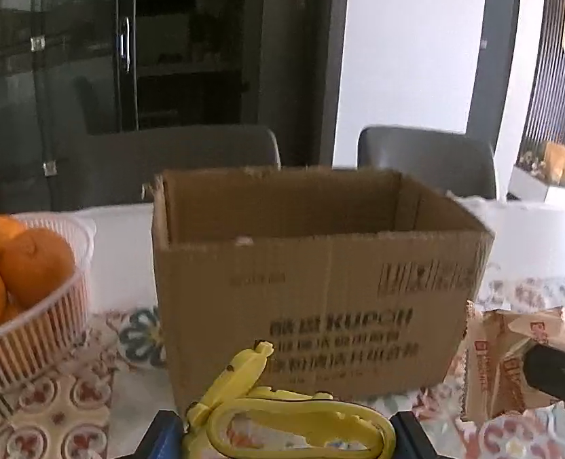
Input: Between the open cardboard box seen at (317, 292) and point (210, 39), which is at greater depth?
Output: Point (210, 39) is the more distant one.
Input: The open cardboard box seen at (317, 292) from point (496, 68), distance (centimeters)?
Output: I get 326.9 centimeters.
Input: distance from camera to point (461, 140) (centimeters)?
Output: About 88.5 centimeters from the camera.
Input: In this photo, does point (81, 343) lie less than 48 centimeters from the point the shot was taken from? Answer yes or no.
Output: Yes.
